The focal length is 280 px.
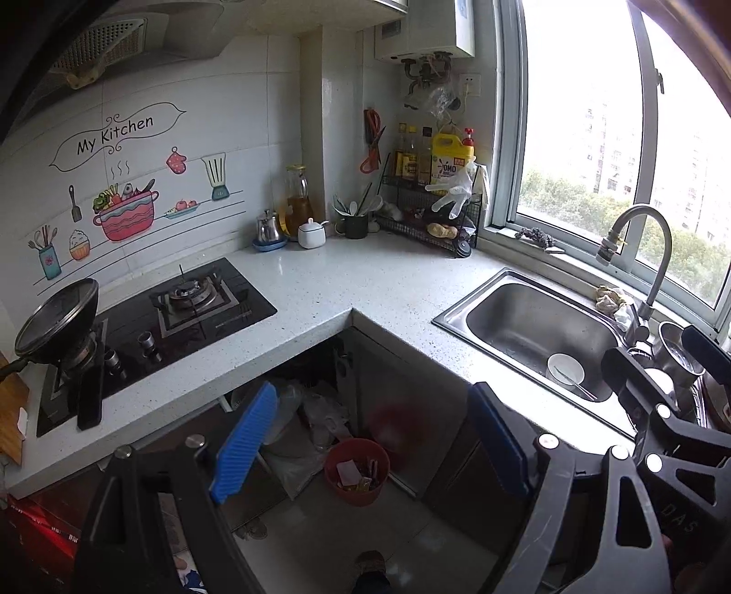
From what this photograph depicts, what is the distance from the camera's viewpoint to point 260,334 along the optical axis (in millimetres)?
531

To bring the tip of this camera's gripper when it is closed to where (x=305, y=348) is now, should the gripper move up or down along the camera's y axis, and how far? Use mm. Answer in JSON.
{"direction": "down", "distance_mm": 50}

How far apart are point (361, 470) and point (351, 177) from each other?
3.545ft

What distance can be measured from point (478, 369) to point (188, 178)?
0.93 m

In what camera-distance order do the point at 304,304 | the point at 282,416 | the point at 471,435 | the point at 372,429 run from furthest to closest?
the point at 372,429 > the point at 282,416 > the point at 304,304 > the point at 471,435

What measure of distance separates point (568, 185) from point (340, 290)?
2.494 feet

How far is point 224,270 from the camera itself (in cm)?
75.0

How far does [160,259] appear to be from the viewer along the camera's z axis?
2.351 feet

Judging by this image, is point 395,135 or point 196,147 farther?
point 395,135

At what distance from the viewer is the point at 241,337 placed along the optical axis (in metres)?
0.52

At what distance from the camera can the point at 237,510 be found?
2.357 ft

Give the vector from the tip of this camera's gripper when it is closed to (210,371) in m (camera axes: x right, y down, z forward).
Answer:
(-0.285, 0.083, 0.310)

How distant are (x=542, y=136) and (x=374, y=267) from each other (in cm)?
68.5

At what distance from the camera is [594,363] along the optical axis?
0.56 metres

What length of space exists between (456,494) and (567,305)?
630 mm

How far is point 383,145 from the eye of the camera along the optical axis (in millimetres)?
887

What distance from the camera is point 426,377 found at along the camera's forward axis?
1.693 ft

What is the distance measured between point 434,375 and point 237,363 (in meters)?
0.36

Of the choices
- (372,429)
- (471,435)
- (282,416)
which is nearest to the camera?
(471,435)

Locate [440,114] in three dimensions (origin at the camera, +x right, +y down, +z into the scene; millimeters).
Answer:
(225, -600, 709)

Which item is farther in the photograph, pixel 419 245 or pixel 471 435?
pixel 419 245

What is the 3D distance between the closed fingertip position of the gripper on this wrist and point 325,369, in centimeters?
79.7

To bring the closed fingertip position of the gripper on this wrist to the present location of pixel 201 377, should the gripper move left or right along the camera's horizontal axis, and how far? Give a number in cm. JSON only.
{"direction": "left", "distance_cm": 30.0}

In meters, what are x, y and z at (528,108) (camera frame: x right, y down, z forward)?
(0.493, -0.612, 0.599)

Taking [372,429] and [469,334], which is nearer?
[469,334]

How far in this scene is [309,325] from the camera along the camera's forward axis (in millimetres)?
559

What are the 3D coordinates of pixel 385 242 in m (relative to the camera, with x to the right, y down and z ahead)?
(0.057, -0.217, 0.929)
